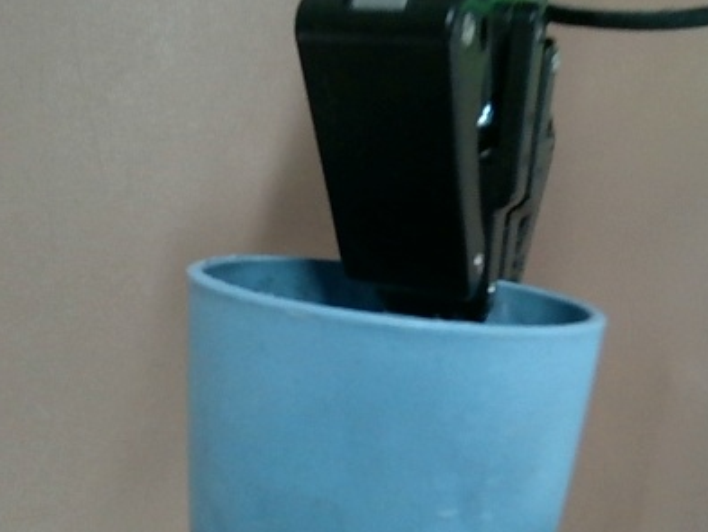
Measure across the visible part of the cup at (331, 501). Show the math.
Actual size ≈ 7.1 cm
Endpoints: (191, 501), (562, 501)
Apparent size = 562 - 191 = 371 px
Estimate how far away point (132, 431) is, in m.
0.409
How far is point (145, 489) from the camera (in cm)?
41.0
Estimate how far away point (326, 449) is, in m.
0.115
